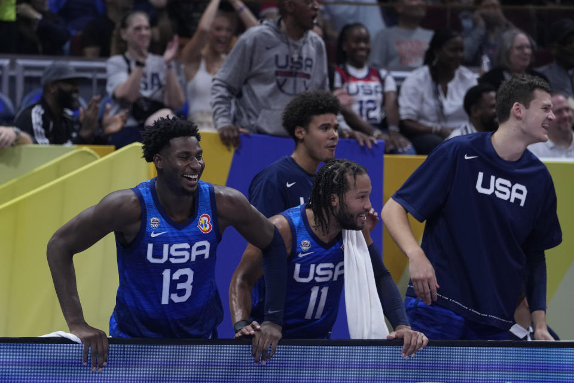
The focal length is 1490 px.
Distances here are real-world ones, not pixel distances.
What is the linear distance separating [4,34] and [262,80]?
17.7 ft

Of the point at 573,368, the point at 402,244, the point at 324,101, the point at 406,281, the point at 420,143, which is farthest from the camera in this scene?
the point at 420,143

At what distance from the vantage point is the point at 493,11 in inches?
645

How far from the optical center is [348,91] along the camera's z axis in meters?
13.3

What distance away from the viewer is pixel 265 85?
1112 centimetres

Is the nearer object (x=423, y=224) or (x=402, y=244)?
(x=402, y=244)

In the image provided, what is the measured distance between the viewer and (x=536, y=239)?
846cm

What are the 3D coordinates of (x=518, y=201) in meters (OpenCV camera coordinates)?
(1.26, 0.05, 8.11)

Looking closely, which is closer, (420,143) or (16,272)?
(16,272)

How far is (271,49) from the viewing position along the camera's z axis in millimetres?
11070

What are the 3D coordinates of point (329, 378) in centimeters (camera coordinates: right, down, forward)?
(17, 77, 609)

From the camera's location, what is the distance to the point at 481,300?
8.01 metres

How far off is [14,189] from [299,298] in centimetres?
368

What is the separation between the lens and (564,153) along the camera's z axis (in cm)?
1241

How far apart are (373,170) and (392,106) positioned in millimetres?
2918

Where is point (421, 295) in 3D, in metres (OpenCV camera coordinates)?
(0.68, 0.52, 7.47)

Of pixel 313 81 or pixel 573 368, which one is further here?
pixel 313 81

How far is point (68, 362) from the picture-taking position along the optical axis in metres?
5.89

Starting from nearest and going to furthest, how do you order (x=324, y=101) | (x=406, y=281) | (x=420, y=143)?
(x=324, y=101) < (x=406, y=281) < (x=420, y=143)

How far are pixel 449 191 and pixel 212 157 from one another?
2939 mm

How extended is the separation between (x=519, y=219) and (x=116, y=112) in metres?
6.11

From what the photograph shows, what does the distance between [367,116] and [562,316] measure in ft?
10.0

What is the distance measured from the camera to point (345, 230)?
7.51 meters
